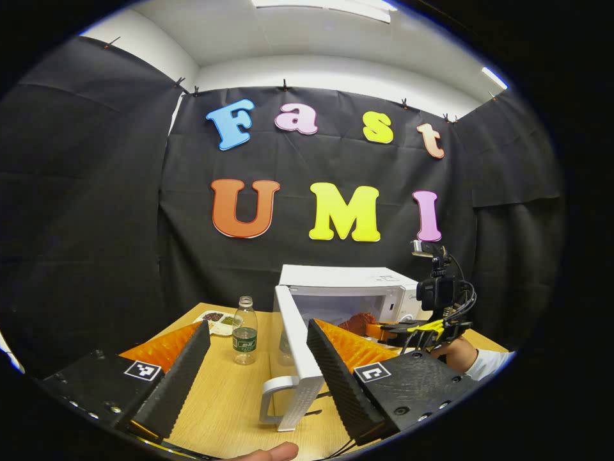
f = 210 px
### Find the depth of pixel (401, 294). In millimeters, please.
463

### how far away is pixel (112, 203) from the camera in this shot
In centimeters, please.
47.8

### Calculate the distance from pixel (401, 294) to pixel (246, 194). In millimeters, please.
740

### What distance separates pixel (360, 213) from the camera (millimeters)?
926

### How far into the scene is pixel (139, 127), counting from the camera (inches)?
21.1

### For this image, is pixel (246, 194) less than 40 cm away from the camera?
No.

